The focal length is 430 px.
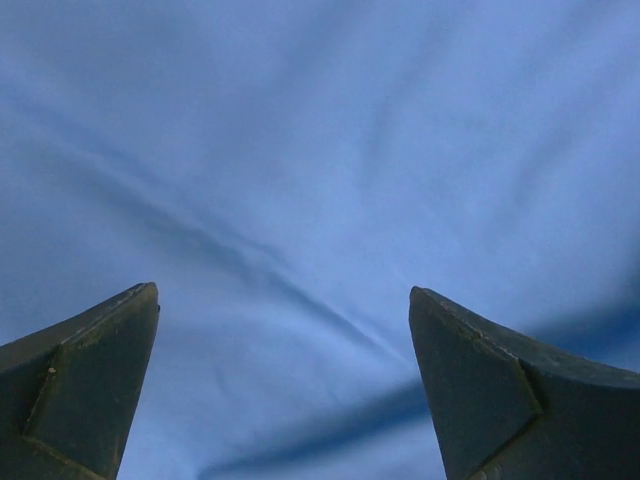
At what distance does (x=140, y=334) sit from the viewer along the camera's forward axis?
129 millimetres

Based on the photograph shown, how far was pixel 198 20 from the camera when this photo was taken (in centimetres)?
19.8

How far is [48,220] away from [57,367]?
0.169 meters

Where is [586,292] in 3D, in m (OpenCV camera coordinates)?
(0.177, 0.035, 0.299)

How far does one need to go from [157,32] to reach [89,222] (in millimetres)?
103

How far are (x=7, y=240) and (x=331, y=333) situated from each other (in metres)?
0.193

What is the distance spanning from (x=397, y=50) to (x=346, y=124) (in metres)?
0.043

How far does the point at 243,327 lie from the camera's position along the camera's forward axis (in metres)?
0.264

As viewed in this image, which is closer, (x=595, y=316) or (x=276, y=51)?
(x=276, y=51)

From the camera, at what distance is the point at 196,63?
204 mm

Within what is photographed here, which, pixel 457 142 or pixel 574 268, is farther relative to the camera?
pixel 574 268

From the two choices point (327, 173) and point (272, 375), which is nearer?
point (327, 173)

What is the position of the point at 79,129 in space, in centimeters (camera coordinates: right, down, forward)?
(-11.9, -5.5, 20.5)

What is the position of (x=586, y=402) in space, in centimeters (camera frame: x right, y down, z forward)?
(3.8, 2.3, 6.4)

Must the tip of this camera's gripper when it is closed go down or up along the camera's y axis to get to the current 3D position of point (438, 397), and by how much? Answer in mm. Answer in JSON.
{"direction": "down", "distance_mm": 26}

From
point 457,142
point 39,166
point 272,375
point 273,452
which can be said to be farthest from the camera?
point 273,452

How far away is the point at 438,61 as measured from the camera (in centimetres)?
22.5

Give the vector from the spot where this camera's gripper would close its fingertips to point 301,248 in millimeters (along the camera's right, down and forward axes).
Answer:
(2, -14, 102)

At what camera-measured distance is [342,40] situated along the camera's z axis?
0.699 ft

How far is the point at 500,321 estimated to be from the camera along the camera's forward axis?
29.7 centimetres

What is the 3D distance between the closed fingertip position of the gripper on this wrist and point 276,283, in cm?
10.9

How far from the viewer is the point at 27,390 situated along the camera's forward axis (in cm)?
7.2

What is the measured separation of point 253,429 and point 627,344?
0.266 m

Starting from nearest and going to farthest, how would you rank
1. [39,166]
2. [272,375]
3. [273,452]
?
[39,166] < [272,375] < [273,452]

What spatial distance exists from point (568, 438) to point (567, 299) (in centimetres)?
26.4

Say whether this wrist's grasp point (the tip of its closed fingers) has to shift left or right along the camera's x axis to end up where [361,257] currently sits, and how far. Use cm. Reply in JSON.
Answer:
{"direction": "right", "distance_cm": 3.7}

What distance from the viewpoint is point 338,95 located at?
22.2cm
